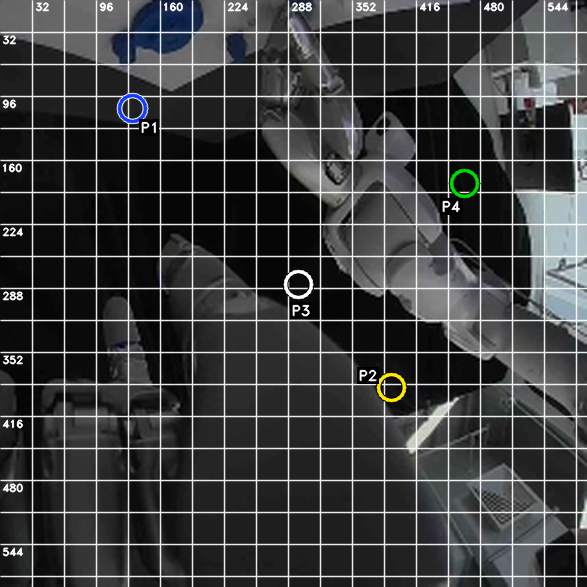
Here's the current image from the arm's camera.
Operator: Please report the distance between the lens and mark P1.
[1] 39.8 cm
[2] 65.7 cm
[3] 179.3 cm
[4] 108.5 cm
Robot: 1
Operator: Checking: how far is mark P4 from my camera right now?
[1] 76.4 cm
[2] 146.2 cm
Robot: 2
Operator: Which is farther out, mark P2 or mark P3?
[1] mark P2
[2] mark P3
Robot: 1
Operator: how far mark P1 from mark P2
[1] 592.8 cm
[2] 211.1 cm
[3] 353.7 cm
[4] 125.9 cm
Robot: 4
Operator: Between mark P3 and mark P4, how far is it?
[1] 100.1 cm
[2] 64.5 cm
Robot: 1
